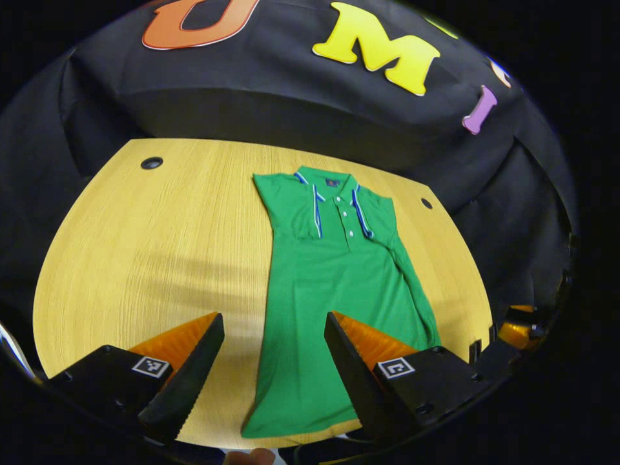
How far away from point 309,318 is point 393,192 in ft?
1.594

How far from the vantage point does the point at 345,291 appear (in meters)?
0.300

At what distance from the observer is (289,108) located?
16.44 inches

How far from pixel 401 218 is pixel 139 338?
1.910 ft

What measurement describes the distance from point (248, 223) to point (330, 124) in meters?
0.381

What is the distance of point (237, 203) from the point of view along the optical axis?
34.4cm

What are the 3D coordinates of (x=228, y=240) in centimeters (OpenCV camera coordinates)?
(-12.1, 1.4, 28.9)

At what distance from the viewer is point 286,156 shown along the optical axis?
508 mm

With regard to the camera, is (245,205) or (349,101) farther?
(349,101)

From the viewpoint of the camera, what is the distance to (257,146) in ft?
1.648

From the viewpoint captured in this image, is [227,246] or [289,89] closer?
[227,246]

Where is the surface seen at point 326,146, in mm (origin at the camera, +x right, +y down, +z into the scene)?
(55, -280, 546)

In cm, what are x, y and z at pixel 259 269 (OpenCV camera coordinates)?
(-6.9, 5.9, 27.8)

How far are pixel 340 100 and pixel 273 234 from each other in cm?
41.4

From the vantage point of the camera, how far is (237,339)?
204 millimetres

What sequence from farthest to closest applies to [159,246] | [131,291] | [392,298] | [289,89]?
[289,89], [392,298], [159,246], [131,291]

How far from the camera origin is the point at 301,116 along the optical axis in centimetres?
44.5

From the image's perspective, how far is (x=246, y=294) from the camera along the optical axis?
0.246 meters

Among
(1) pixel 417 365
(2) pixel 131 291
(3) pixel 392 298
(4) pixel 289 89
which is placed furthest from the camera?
(4) pixel 289 89

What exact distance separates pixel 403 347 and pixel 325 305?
7.47 inches

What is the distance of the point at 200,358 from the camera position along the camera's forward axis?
0.267 feet

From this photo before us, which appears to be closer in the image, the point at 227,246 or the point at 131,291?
the point at 131,291

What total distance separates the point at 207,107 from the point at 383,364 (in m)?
0.574
